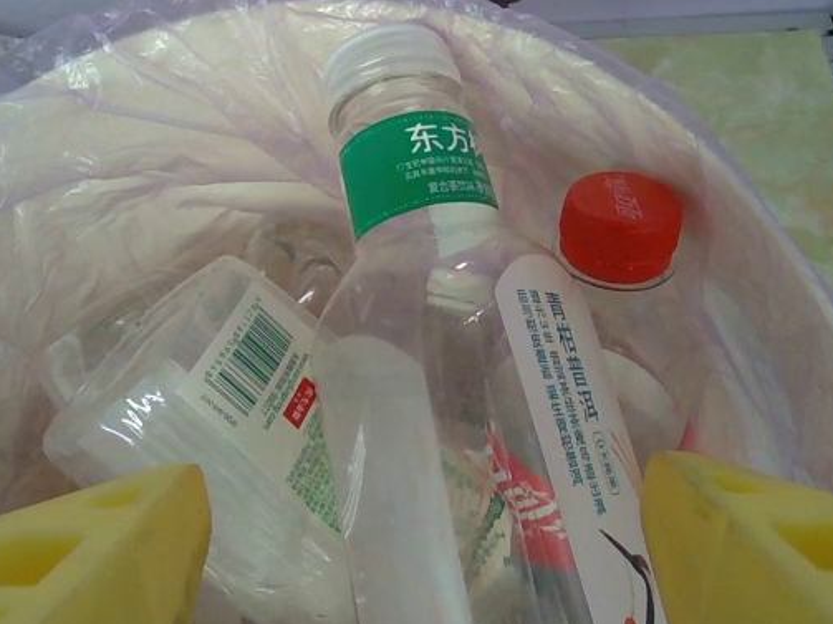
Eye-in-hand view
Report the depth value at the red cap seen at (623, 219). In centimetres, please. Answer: I'd estimate 16.0 centimetres.
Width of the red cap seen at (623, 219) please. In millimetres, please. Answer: The red cap seen at (623, 219): about 30 millimetres.
